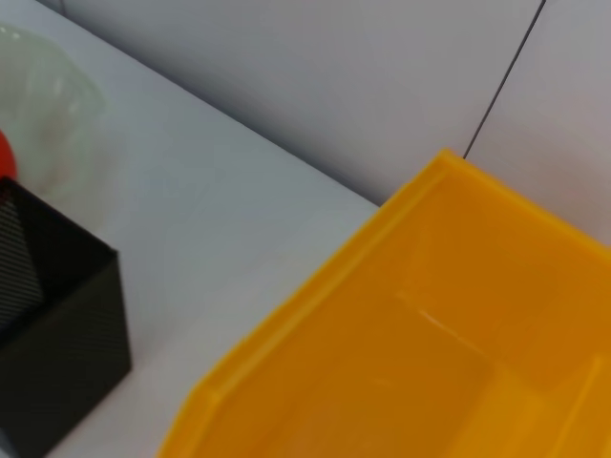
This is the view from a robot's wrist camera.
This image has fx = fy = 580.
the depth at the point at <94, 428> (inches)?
12.1 in

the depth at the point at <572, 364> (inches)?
13.5 in

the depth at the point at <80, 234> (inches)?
10.0 in

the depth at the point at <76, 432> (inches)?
12.0 in

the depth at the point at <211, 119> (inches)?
18.9 in

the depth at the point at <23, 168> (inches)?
16.0 in

